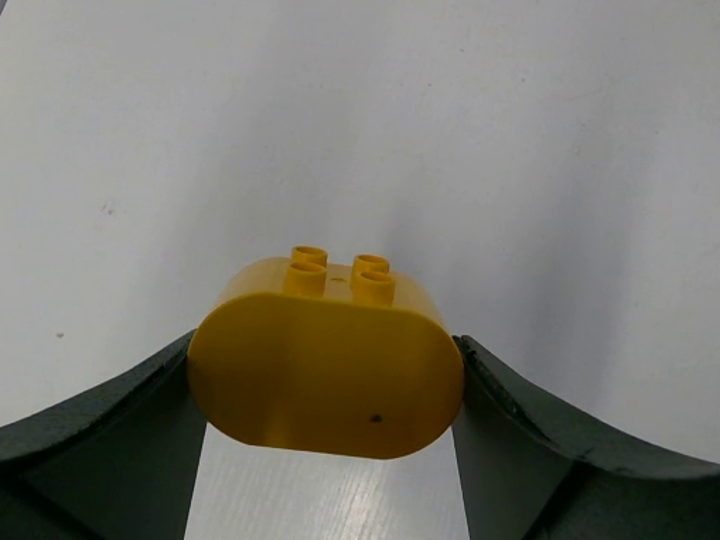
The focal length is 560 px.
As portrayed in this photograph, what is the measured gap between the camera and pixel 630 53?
1.057 feet

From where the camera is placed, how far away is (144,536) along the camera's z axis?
9.8 cm

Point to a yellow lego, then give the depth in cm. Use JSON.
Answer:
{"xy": [328, 339], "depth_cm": 11.8}

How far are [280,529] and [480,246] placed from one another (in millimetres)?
186

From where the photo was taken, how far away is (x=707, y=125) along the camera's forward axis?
12.05 inches

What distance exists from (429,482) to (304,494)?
2.60 inches

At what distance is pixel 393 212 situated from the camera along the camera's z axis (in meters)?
0.319

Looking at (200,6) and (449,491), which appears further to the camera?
(200,6)

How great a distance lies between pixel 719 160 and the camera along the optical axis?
30.1cm

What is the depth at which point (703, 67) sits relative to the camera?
1.030ft

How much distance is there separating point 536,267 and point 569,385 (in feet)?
0.209

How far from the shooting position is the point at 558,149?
0.315m

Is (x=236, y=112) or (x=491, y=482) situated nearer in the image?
(x=491, y=482)

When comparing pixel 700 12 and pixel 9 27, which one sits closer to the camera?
pixel 700 12

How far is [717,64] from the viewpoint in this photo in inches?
12.33

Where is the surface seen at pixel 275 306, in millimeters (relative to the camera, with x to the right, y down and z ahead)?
(-18, 8, 116)

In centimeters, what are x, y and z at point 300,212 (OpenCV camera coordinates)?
(-3.5, -3.4, 32.7)

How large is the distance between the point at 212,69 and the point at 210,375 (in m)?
0.290
